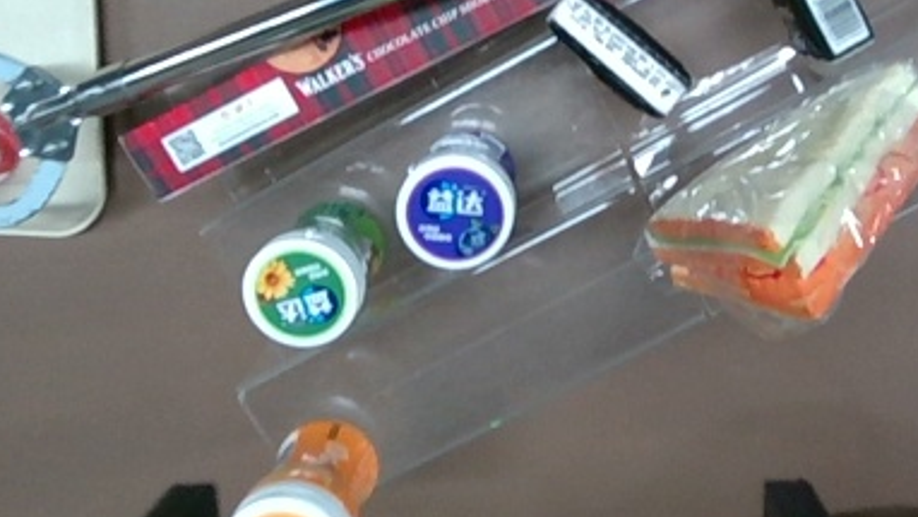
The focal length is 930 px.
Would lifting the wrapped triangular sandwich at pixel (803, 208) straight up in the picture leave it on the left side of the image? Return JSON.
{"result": "no"}
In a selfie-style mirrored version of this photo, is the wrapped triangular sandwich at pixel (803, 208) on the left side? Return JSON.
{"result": "yes"}
